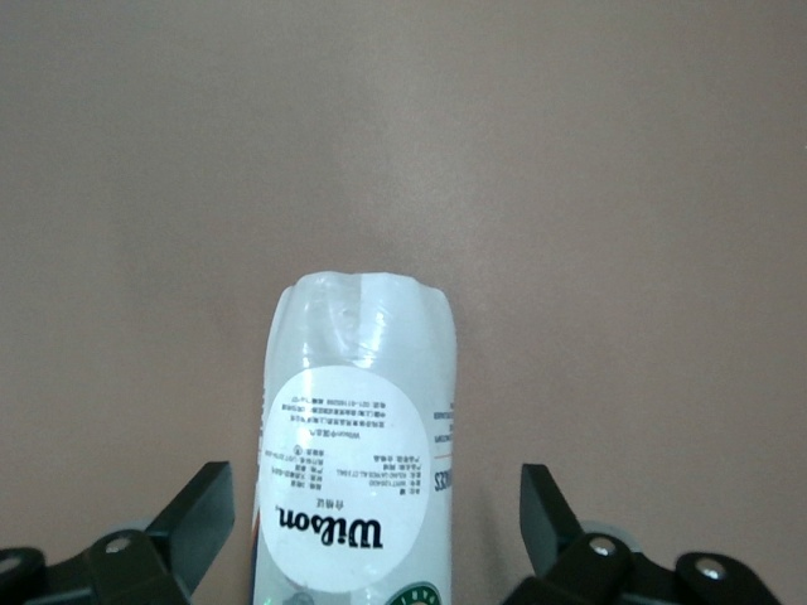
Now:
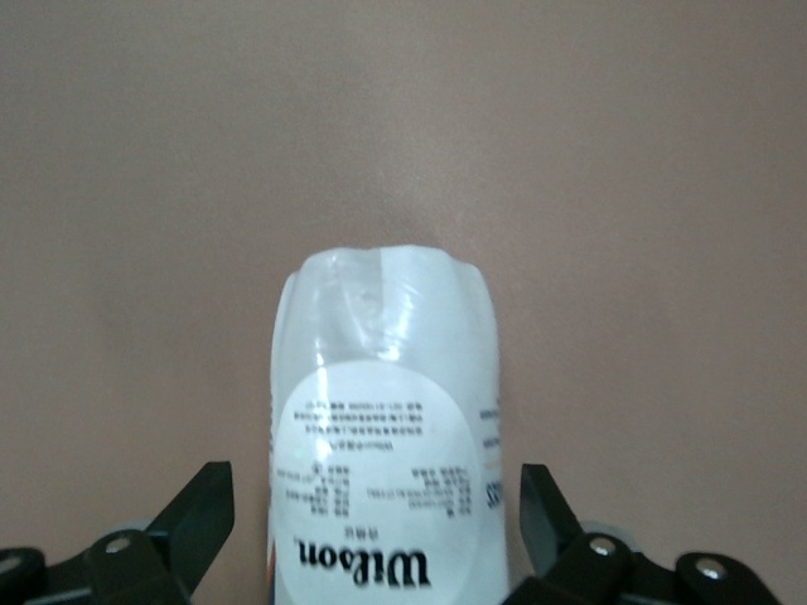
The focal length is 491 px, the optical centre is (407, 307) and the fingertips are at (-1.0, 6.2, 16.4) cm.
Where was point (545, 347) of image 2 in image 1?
[501, 361]
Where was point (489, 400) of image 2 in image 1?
[443, 403]
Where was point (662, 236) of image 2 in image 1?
[610, 272]
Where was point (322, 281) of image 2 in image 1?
[312, 298]
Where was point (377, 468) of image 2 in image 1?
[346, 452]
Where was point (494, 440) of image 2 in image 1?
[445, 436]
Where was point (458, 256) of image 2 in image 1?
[429, 281]
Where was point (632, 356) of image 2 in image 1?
[576, 373]
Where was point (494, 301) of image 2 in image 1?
[457, 321]
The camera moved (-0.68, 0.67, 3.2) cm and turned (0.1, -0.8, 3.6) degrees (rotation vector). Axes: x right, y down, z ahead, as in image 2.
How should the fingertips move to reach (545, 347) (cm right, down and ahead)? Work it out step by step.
Match in image 1: (501, 361)
Lens distortion: small
Corrected for the turn = (501, 361) rotated by (-0.1, 0.8, -3.6) degrees = (511, 356)
Disparity in x = 511 - 545 = -34 px
Pixels from centre = 511 - 407 = 104 px
Depth = (focal length · move right - pixels from centre · move ahead) / disparity = (491 · (-0.68) - 104 · 3.2) / (-34) = (-333.88 - 332.8) / (-34) = -666.68 / (-34) = 19.6 cm
Right of the camera = (x - centre x) · depth / focal length = (545 - 407) · 19.6 / 491 = 5.5 cm
Down from the camera = (y - centre y) · depth / focal length = (347 - 307) · 19.6 / 491 = 1.6 cm
From the fingertips = (right, down, depth) - fingertips = (5.5, 1.6, 19.6) - (-1.0, 6.2, 16.4) = (6.5, -4.6, 3.2) cm
Between the fingers? no
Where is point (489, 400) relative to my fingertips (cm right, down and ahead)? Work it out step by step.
Match in image 1: (443, 403)
Lens distortion: small
Corrected for the turn = (443, 403) rotated by (-0.1, 0.8, -3.6) degrees = (456, 401)
Disparity in x = 456 - 489 = -33 px
Pixels from centre = 456 - 407 = 49 px
Depth = (focal length · move right - pixels from centre · move ahead) / disparity = (491 · (-0.68) - 49 · 3.2) / (-33) = (-333.88 - 156.8) / (-33) = -490.68 / (-33) = 14.9 cm
Right of the camera = (x - centre x) · depth / focal length = (489 - 407) · 14.9 / 491 = 2.5 cm
Down from the camera = (y - centre y) · depth / focal length = (400 - 307) · 14.9 / 491 = 2.8 cm
From the fingertips = (right, down, depth) - fingertips = (2.5, 2.8, 14.9) - (-1.0, 6.2, 16.4) = (3.5, -3.4, -1.5) cm
Between the fingers? no
